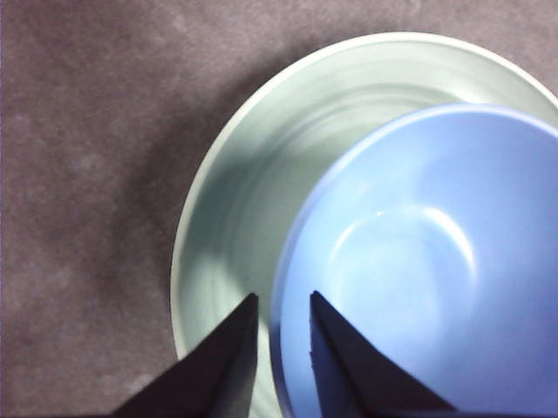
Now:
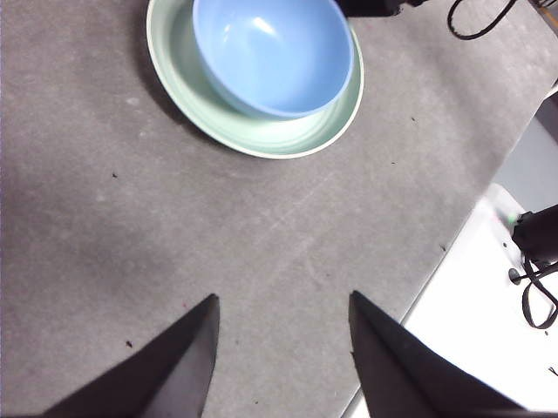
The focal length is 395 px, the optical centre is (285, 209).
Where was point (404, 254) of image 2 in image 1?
out of view
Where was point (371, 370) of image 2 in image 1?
on the gripper
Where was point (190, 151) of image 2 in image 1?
out of view
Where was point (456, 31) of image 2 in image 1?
out of view
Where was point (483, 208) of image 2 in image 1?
out of view
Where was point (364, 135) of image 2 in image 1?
out of view
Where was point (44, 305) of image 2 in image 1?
out of view
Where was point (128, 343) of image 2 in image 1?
out of view
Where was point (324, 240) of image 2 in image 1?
out of view
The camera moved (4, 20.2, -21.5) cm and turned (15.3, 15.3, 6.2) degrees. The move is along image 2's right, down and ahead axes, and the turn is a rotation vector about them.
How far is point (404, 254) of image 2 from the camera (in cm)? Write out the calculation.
In image 1: out of view, so can't triangulate
Depth ≈ 40.3 cm
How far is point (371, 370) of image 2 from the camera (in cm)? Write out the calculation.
In image 1: it moves with the camera, so can't triangulate
Depth ≈ 9.8 cm
